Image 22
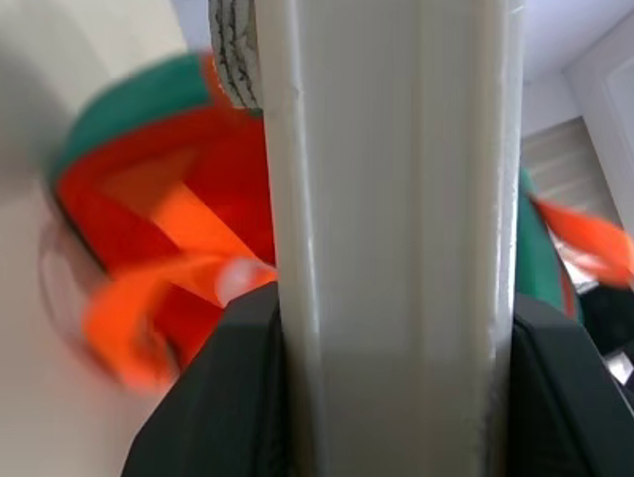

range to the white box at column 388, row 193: 7 cm.
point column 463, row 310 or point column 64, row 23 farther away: Point column 64, row 23.
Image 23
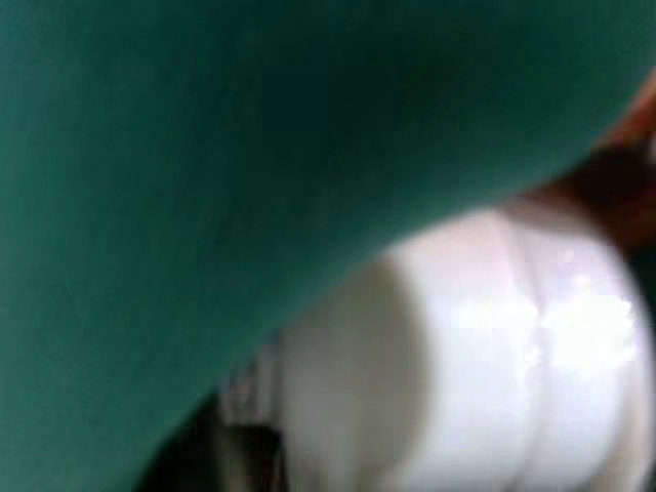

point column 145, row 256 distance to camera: 5 cm.
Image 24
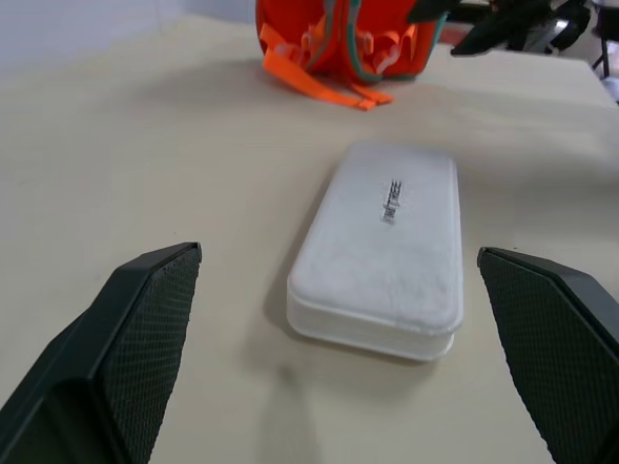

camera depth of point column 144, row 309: 7 cm.
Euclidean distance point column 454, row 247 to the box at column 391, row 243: 3 cm.
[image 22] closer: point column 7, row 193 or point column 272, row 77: Point column 272, row 77.
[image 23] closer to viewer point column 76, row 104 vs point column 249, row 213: Point column 76, row 104.
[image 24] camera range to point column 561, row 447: 7 cm.
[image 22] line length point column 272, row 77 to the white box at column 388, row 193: 2 cm.
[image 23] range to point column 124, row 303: 5 cm.
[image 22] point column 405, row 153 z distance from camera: 7 cm.
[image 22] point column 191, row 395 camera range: 7 cm.
